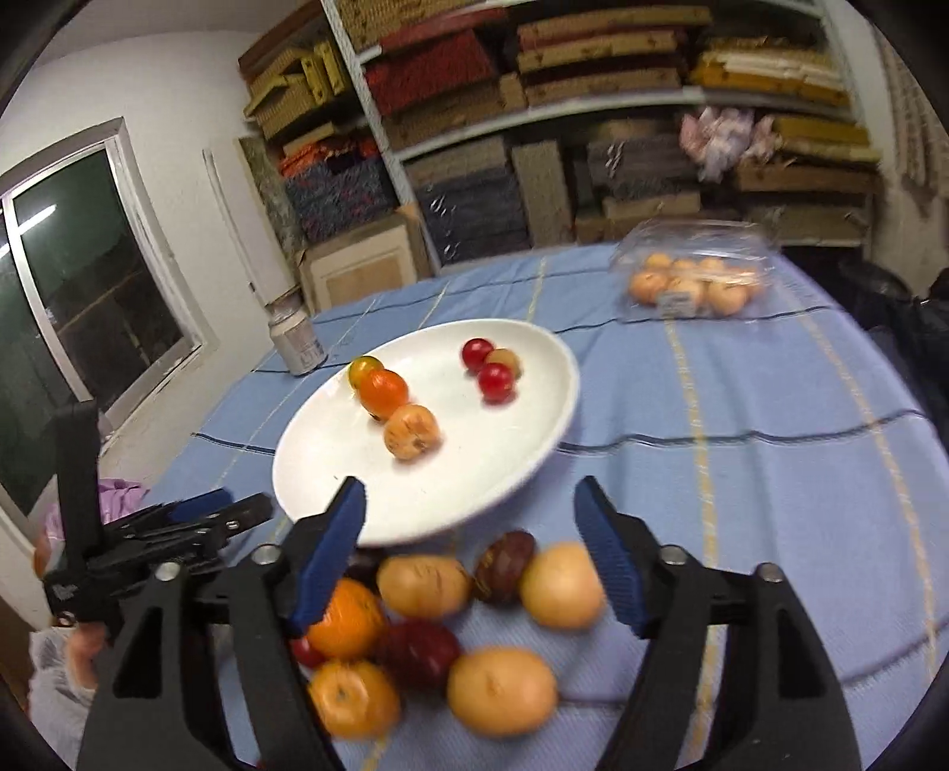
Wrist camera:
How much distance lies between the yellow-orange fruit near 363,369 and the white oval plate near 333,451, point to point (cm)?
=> I'd say 7.9 centimetres.
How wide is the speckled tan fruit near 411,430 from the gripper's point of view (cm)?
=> 4.3 centimetres
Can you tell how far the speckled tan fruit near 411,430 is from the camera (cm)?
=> The depth is 26.1 centimetres.
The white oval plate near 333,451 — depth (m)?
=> The camera is 0.310 metres from the white oval plate near 333,451.
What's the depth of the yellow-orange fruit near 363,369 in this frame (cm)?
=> Approximately 31.2 centimetres.
